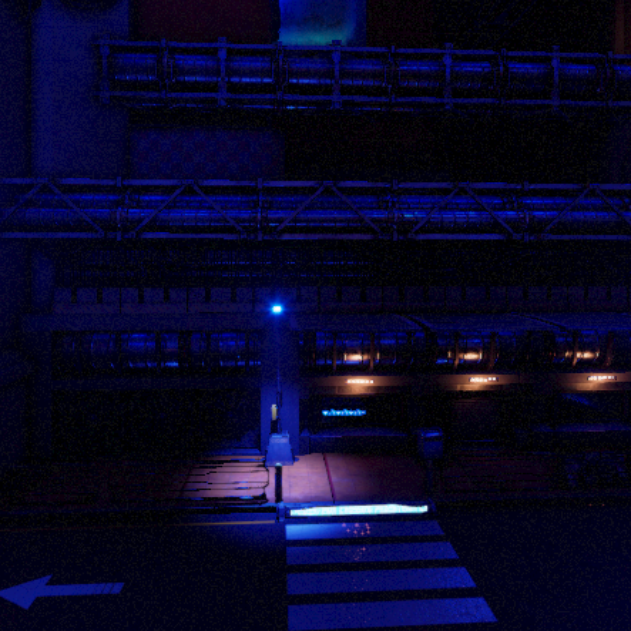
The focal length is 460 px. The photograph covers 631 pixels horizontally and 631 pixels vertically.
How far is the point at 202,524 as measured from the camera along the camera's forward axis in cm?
1433

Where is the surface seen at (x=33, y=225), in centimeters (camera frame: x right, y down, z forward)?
(-1015, -329, 1585)

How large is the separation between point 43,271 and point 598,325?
66.5ft

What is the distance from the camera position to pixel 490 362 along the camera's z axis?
19.3 m

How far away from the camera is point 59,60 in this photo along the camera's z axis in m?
17.1

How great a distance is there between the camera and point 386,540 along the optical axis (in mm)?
13706

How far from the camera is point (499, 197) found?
18157 mm

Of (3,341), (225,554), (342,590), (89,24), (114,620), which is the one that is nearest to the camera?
(114,620)

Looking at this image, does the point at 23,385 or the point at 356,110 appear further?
the point at 356,110

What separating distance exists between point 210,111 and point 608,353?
67.4 ft

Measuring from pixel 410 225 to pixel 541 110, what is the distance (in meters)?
9.85

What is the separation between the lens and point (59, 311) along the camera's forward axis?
685 inches

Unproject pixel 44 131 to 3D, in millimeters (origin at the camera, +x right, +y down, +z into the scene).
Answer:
(-10884, -7433, 17284)

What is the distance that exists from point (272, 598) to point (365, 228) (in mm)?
12377

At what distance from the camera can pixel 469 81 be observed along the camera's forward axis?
1994 cm

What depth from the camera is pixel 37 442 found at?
17.9 m

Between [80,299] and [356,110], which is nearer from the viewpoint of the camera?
[80,299]

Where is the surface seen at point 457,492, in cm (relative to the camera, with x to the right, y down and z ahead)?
(467, 568, 1596)

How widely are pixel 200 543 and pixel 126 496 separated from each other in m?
3.65

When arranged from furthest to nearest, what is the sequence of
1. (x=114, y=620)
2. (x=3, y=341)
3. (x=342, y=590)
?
(x=3, y=341) → (x=342, y=590) → (x=114, y=620)

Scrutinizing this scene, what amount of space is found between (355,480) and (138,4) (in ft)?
75.2

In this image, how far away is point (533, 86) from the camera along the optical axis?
20.3 metres

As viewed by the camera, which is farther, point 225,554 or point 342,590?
point 225,554
